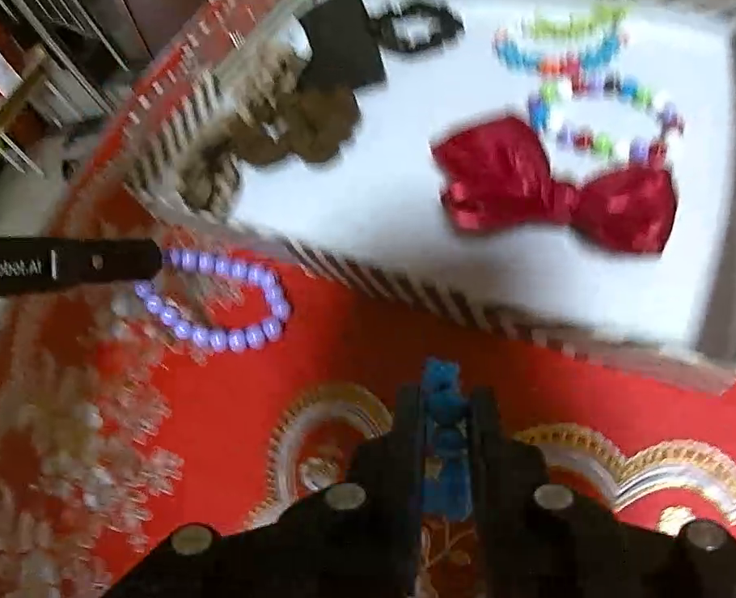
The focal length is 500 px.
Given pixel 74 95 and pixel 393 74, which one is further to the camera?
pixel 74 95

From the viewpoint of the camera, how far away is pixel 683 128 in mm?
195

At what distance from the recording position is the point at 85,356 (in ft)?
0.918

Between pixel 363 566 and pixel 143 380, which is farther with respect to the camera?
pixel 143 380

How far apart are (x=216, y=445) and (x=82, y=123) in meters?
2.777

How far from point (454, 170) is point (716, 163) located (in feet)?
0.416

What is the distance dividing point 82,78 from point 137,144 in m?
2.098

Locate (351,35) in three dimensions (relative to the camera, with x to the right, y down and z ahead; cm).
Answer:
(-1.5, -16.5, 28.1)

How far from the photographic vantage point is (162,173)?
29.8cm

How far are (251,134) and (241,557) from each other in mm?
252

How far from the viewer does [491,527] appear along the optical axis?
0.254 ft

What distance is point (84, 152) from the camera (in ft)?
6.894

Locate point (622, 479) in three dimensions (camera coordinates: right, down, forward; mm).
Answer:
(87, 65, 150)

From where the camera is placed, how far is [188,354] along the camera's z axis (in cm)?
24.7

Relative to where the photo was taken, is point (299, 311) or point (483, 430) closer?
point (483, 430)

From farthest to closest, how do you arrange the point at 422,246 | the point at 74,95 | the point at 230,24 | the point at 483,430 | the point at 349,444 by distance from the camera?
the point at 74,95 → the point at 230,24 → the point at 422,246 → the point at 349,444 → the point at 483,430

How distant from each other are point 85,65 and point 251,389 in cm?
239.7

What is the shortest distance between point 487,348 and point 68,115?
118.12 inches

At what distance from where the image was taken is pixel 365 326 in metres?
0.215

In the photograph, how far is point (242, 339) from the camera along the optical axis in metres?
0.233

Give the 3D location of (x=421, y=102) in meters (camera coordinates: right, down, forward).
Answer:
(0.028, -0.111, 0.264)

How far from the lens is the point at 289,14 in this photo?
0.337 m

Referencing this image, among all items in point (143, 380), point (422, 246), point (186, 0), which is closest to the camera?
point (422, 246)
